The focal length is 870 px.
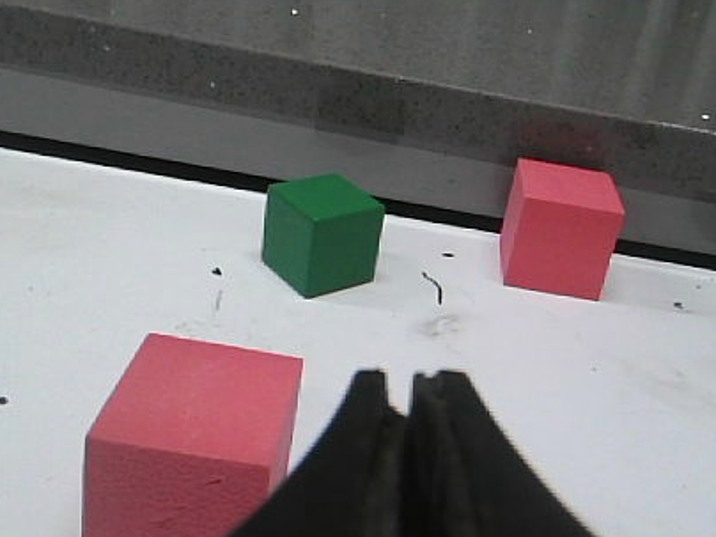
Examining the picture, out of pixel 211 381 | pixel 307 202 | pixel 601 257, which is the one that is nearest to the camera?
pixel 211 381

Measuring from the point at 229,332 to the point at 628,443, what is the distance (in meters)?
0.200

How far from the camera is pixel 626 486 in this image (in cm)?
37.9

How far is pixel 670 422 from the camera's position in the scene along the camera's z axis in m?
0.424

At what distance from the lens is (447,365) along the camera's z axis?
0.441 m

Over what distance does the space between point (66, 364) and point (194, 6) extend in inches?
11.94

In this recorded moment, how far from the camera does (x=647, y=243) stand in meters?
0.578

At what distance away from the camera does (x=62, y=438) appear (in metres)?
0.362

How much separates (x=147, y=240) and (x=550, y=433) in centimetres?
25.2

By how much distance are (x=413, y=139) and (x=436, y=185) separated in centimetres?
3.6

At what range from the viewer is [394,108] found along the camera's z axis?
550mm

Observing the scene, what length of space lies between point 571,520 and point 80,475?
29.7cm

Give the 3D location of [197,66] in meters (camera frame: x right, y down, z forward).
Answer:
(-0.100, -0.127, 0.552)

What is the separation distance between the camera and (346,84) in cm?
54.5

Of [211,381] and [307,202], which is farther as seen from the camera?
[307,202]

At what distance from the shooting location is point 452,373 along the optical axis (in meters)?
0.119

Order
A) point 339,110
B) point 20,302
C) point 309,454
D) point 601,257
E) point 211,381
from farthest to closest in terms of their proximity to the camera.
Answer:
point 339,110, point 601,257, point 20,302, point 211,381, point 309,454

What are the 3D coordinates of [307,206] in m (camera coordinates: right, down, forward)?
(-0.027, -0.033, 0.467)

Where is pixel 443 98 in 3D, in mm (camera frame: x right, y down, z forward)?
(54, -107, 541)

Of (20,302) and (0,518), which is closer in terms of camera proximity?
(0,518)

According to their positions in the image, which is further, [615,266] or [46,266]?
[615,266]

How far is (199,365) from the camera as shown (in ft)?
1.031

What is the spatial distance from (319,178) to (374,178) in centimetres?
8.7
